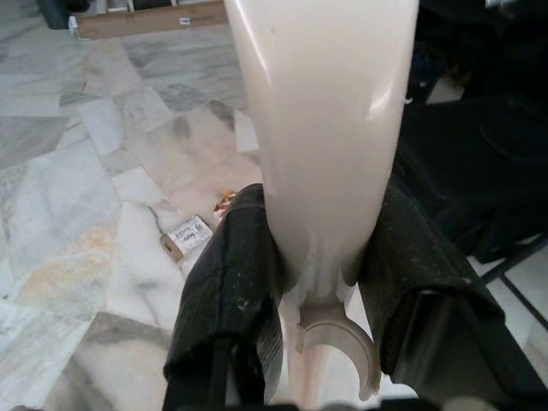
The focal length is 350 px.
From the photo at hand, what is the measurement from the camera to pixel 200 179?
1.111 metres

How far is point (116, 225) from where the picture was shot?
990 millimetres

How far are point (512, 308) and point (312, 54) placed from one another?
101.4 centimetres

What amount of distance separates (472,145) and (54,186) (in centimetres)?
122.2

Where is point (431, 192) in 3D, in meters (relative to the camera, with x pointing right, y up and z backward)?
(0.373, 0.022, -0.829)

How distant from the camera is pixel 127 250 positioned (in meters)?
0.936

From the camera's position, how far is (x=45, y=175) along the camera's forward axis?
112.0cm

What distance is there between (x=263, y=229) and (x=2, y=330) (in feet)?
3.302

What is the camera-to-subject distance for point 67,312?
826 millimetres

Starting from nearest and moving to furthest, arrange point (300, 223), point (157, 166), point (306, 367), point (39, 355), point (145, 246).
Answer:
point (300, 223) → point (306, 367) → point (39, 355) → point (145, 246) → point (157, 166)

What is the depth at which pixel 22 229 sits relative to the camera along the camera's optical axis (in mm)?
978

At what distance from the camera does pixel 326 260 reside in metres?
0.068

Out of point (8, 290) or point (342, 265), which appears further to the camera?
point (8, 290)

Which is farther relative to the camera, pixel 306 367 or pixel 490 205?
pixel 490 205

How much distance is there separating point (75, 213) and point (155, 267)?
1.074 feet

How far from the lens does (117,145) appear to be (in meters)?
1.217

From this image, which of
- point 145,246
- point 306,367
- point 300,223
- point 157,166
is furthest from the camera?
point 157,166

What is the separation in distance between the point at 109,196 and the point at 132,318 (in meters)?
0.416

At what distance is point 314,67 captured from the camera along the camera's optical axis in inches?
2.63

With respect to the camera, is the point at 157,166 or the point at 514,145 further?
the point at 157,166

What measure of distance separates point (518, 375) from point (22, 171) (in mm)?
1382

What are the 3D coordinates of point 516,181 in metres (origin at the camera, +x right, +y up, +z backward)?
(0.584, 0.049, -0.837)

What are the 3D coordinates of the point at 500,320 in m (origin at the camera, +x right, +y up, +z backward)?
(0.051, -0.027, -0.078)
